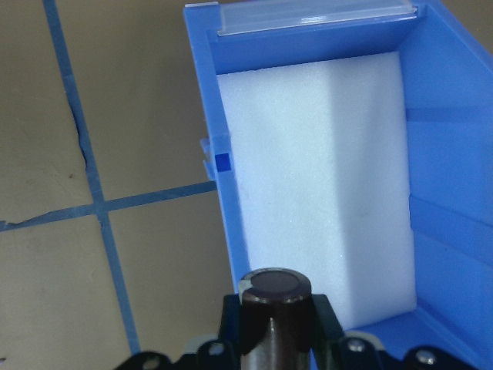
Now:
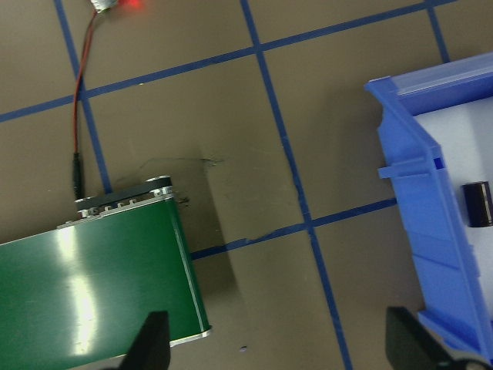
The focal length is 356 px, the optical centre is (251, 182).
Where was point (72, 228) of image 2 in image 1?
out of view
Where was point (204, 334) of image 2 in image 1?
out of view
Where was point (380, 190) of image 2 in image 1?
[205, 169]
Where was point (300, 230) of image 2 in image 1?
[86, 214]
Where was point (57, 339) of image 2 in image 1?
out of view
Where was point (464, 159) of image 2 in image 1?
[317, 139]
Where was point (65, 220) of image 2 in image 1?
out of view
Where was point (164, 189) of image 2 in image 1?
out of view
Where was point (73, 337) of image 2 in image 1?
out of view
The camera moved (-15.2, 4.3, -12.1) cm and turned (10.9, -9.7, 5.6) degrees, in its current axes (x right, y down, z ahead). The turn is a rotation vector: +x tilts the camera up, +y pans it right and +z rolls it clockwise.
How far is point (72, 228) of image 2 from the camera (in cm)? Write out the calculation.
Same point in image 1: out of view, so can't triangulate
Estimated depth ≈ 39.0 cm
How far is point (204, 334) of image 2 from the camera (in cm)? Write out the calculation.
Same point in image 1: out of view, so can't triangulate
Estimated depth ≈ 38.6 cm
